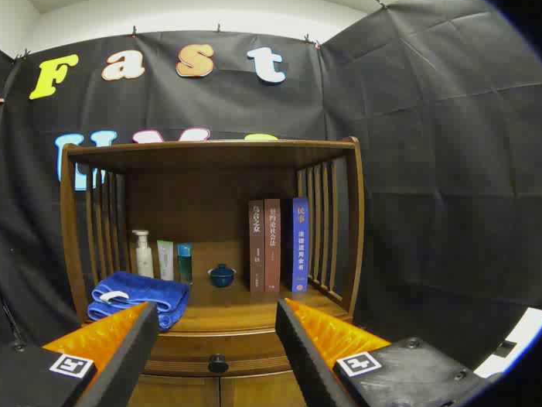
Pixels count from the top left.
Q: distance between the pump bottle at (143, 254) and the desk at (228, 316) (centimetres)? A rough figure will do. 30 cm
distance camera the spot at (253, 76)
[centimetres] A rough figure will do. 117 cm
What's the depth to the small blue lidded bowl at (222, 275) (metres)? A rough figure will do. 0.63 m
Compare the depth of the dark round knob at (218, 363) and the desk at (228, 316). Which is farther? the desk
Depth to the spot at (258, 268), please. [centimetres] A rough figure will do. 61 cm
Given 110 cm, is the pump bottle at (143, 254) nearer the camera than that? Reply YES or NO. YES
